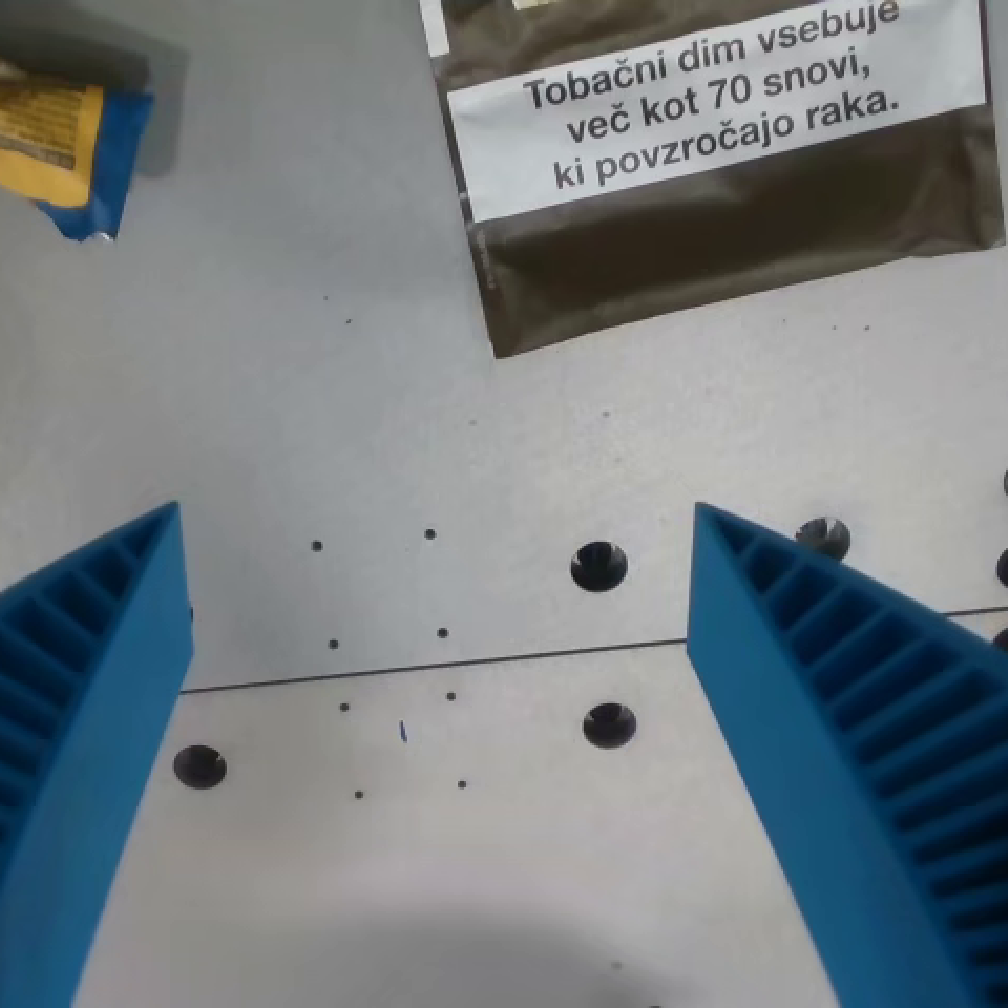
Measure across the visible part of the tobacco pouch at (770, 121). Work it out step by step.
True size ≈ 14.3 cm
Edges: (457, 181), (989, 80)
Apparent size = √((989 - 457)² + (181 - 80)²) = 542 px
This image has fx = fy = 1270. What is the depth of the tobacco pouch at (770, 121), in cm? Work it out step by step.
Distance from the camera = focal length · true size / apparent size = 1270 · 14.3 / 542 = 33.5 cm
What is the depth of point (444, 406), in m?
0.377
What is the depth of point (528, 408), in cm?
37.8
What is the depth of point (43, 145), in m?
0.316
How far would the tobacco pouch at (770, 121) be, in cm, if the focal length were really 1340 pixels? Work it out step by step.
Distance from the camera = focal length · true size / apparent size = 1340 · 14.3 / 542 = 35.4 cm
